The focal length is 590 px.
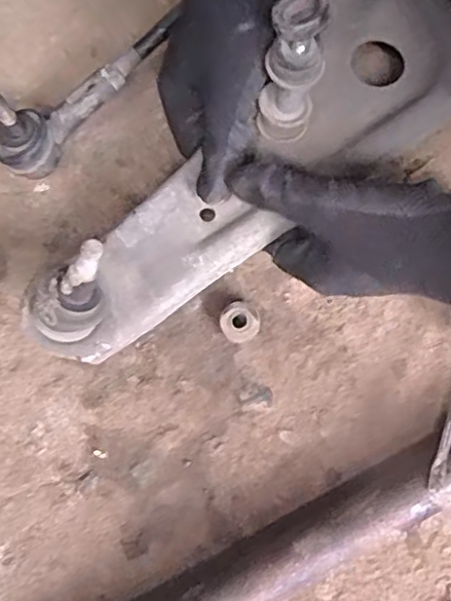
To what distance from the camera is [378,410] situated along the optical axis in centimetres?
38.0

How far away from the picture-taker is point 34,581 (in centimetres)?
35.2

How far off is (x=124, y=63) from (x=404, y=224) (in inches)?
8.91

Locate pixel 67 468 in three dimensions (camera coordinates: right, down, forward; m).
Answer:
(-0.101, 0.108, 0.373)

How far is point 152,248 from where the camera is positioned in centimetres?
36.1

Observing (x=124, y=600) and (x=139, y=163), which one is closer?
(x=124, y=600)

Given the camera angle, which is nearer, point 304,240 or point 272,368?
point 304,240

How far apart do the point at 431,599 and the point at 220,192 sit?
0.28 m

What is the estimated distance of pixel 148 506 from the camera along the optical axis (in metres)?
0.37

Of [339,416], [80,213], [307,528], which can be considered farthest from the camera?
[80,213]

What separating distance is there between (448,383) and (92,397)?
234 millimetres

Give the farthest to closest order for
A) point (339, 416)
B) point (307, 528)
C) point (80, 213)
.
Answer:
point (80, 213)
point (339, 416)
point (307, 528)

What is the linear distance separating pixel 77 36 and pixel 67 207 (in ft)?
0.45

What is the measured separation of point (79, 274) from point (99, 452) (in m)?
0.13

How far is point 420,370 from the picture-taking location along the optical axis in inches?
15.19

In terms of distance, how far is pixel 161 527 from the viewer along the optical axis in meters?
0.36

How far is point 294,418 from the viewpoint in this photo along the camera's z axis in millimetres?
381

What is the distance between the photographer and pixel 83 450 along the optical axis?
376 millimetres

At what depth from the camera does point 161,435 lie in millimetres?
380

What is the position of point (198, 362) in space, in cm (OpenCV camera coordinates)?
(-1.8, 4.1, 39.3)

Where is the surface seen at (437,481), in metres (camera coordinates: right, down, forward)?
(0.122, 0.104, 0.332)

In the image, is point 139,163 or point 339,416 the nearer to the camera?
point 339,416

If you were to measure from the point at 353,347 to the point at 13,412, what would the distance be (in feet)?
0.75
